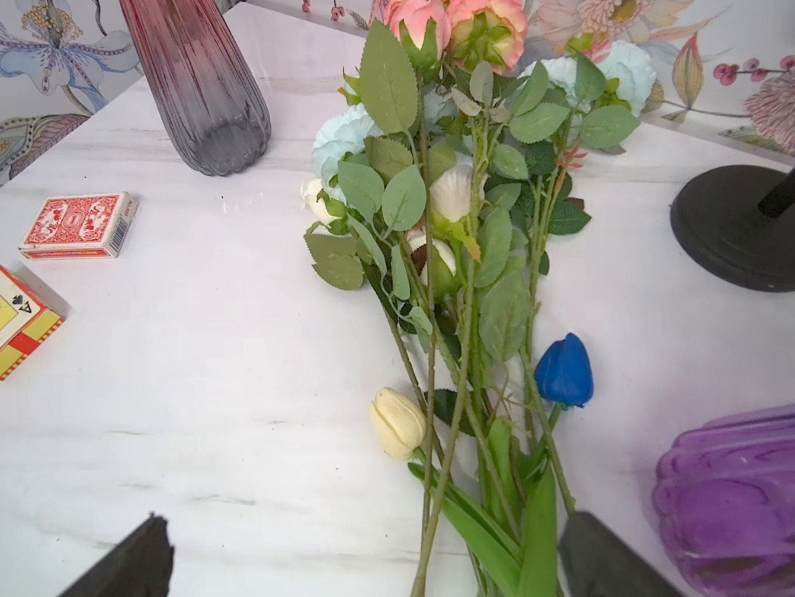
Q1. If the gripper stays where it is, which is farther from its fingertips, the vase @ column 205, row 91 or the white tulip @ column 311, row 187?
A1. vase

Q2. The blue tulip @ column 564, row 377: move left or right to align with the gripper?
A2. left

Q3. Down or up in the picture: which way must the blue tulip @ column 564, row 377 go to end up at the vase?
A3. up

